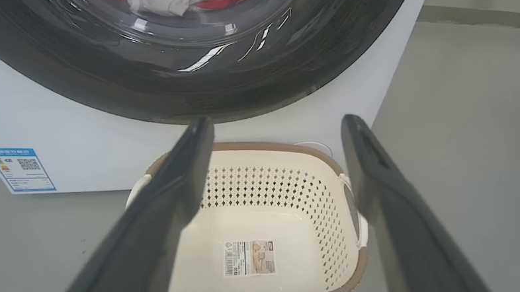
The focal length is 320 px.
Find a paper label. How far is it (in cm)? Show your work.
Position in the image: (248, 254)
Opposite edges: (224, 260), (274, 256)
Size in the image = sqrt((274 - 224)**2 + (260 - 256)**2) = 50 px
Actual size ~ 8.1 cm
Depth = focal length * actual size / size in the image = 320 * 8.1 / 50 = 51.8 cm
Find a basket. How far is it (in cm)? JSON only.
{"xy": [278, 207], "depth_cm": 59.2}
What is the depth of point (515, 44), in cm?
131.9
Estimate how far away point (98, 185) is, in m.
0.55
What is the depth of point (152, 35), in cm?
40.6
